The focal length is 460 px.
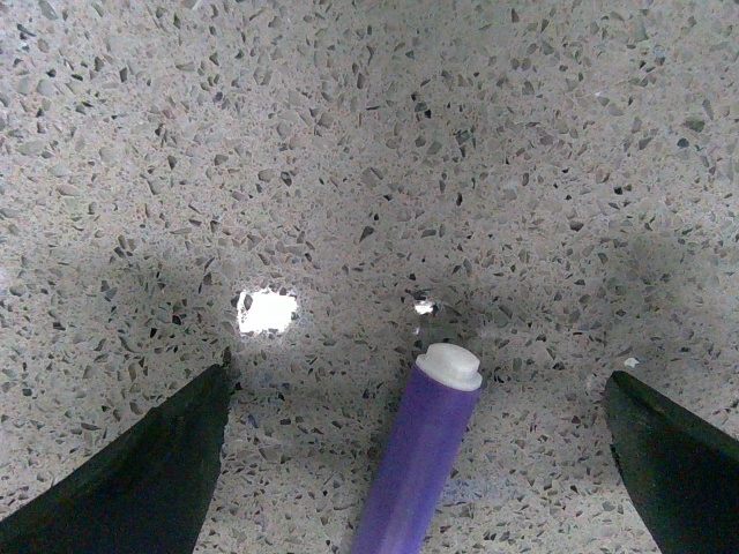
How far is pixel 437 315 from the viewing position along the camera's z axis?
0.104 metres

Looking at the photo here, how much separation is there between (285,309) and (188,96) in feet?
0.158

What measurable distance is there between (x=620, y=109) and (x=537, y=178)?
24mm

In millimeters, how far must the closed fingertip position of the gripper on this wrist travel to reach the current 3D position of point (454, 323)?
16

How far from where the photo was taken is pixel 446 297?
10.4 centimetres

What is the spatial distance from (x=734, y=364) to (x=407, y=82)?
0.105 metres

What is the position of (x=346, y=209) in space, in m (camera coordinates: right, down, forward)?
(-0.005, -0.016, 0.099)

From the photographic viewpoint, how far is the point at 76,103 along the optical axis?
0.091 metres

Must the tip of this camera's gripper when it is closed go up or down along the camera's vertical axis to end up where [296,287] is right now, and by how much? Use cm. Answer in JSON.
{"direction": "up", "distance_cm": 2.0}

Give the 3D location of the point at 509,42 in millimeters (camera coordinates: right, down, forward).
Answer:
(30, -51, 97)

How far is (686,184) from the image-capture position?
0.343 feet

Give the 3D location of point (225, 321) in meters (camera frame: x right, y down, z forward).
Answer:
(-0.031, 0.008, 0.101)

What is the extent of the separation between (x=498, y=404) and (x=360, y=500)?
0.040m

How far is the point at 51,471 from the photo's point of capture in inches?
4.02

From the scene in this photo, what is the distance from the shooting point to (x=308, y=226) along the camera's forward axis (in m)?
0.099

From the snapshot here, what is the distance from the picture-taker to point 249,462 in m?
0.106

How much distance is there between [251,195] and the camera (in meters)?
0.097

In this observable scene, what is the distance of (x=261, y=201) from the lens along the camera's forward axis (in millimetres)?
97

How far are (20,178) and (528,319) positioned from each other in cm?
11.2

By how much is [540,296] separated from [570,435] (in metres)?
0.036

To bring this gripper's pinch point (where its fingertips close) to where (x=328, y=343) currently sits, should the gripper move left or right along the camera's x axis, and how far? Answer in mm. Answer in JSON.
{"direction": "left", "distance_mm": 18}

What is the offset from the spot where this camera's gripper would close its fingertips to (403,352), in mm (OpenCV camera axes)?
(-1, -6, 4)
